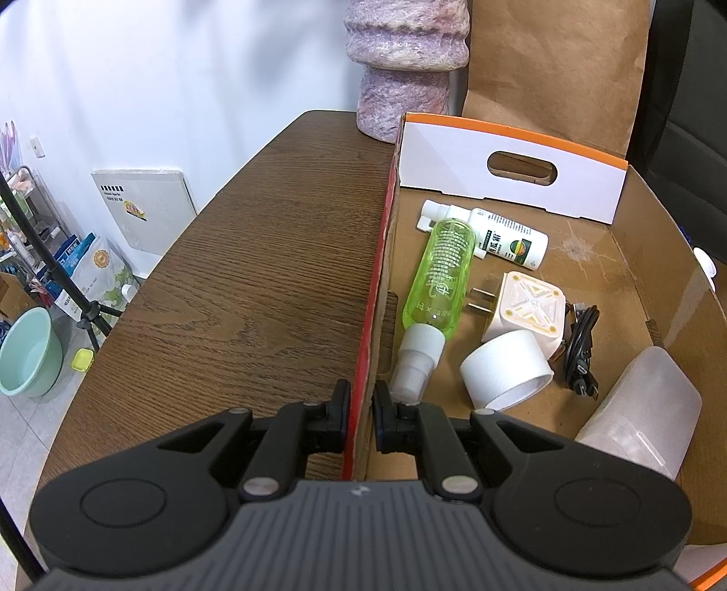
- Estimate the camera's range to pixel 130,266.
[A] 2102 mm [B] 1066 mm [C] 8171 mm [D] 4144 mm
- B
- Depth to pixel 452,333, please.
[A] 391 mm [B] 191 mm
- B
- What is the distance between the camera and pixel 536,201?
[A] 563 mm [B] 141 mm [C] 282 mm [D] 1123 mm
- C
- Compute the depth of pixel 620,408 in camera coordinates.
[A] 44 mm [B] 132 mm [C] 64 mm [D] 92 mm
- B
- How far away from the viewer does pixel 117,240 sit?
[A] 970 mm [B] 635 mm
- A
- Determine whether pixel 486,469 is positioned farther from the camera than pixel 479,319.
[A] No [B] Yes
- A
